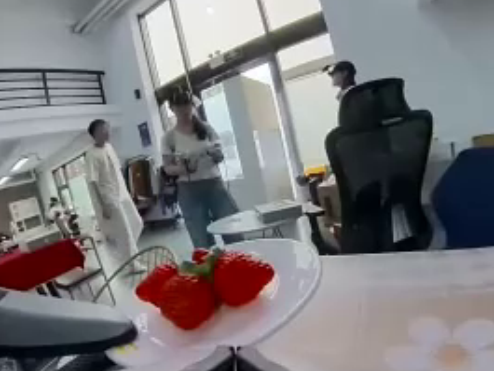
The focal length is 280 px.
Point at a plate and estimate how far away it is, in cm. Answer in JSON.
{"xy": [222, 327], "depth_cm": 13.4}
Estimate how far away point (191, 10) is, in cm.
453.0
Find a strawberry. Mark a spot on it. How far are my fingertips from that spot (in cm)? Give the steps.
Where the fingertips would meet: at (216, 341), depth ~ 10.7 cm
Strawberry: at (239, 276), depth ~ 15.3 cm
Forward = object depth - fingertip depth = 15.3 - 10.7 = 4.6 cm
Right of the fingertips ~ 1.0 cm
Down from the fingertips ~ -1.6 cm
Distance = sqrt(forward**2 + right**2 + down**2) = sqrt(4.6**2 + 1.0**2 + (-1.6)**2) = 5.0 cm
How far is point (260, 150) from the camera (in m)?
3.233
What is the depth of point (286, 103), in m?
4.151
